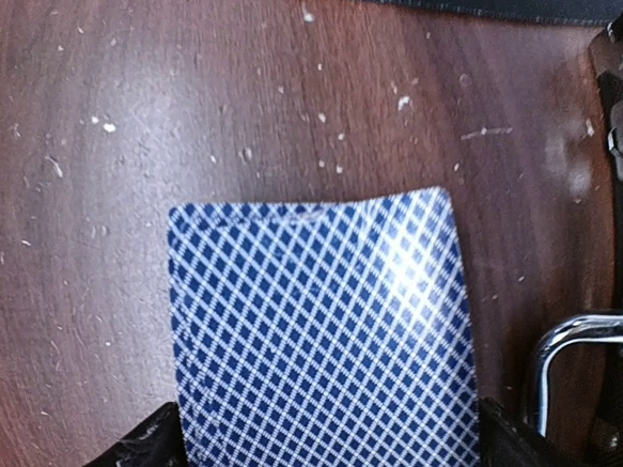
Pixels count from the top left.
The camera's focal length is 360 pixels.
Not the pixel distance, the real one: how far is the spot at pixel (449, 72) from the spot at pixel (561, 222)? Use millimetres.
60
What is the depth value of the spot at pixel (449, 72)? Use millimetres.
98
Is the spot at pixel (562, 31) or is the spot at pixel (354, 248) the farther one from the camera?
spot at pixel (562, 31)
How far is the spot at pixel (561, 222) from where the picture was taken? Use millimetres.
97
